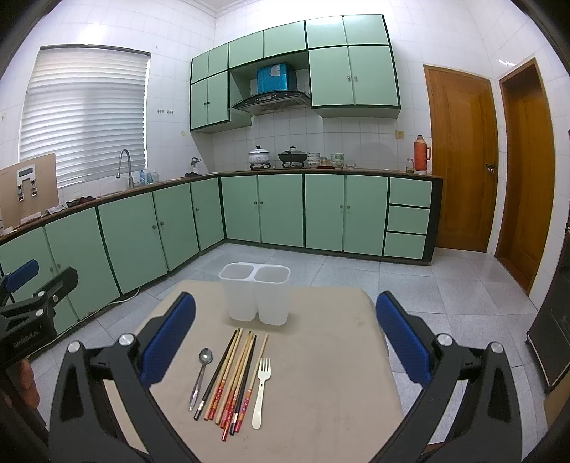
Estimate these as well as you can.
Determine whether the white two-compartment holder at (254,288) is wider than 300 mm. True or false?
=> False.
